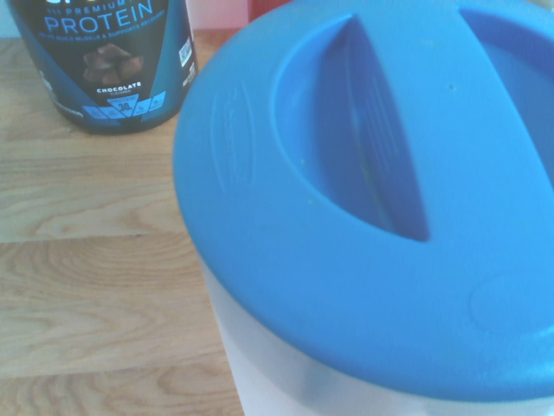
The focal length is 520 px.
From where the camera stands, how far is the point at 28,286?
356 mm

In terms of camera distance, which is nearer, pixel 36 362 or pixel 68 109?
pixel 36 362

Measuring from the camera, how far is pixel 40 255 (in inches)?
14.56

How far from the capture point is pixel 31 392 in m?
0.317

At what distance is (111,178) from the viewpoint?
408mm

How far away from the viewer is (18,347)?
33.3cm

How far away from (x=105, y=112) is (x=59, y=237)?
0.100 metres

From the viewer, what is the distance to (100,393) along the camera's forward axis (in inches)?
12.48

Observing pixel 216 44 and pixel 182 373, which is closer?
pixel 182 373

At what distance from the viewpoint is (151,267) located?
365 mm

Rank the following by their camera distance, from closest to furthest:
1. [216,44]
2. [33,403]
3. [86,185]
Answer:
[33,403], [86,185], [216,44]

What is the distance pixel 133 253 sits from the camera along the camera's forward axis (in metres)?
0.371

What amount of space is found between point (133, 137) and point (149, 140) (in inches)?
0.54

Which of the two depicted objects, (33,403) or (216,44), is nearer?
(33,403)

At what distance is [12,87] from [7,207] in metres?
0.130

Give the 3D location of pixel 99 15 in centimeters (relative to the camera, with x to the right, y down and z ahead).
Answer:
(-11.4, -12.0, 33.8)

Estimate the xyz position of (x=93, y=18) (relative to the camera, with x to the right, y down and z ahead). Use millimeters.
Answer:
(-118, -118, 338)

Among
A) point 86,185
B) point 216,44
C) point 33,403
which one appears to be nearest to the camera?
point 33,403

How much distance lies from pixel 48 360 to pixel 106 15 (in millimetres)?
221

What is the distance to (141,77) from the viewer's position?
15.24 inches

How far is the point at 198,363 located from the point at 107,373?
0.181 feet

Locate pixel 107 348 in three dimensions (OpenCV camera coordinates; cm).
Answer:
(-10.7, 9.1, 33.3)

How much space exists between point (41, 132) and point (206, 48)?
0.166 metres
